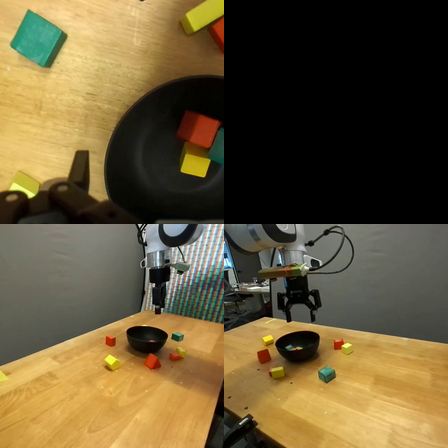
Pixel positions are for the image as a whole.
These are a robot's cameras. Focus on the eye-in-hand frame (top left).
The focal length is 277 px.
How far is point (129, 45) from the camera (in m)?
0.290
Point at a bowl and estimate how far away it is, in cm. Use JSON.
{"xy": [145, 124], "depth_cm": 29.9}
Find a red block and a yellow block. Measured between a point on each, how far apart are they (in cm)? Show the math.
Red block: pixel (199, 129), depth ≈ 26.8 cm
Yellow block: pixel (194, 160), depth ≈ 28.5 cm
Difference across the image ≈ 3.2 cm
Depth difference = 28.5 - 26.8 = 1.7 cm
Distance = √(difference across the image² + depth difference²) = √(3.2² + 1.7²) = 3.6 cm
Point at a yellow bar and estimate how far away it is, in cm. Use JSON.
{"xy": [204, 15], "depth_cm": 25.5}
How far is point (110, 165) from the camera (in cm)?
26.4
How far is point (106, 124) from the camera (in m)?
0.309
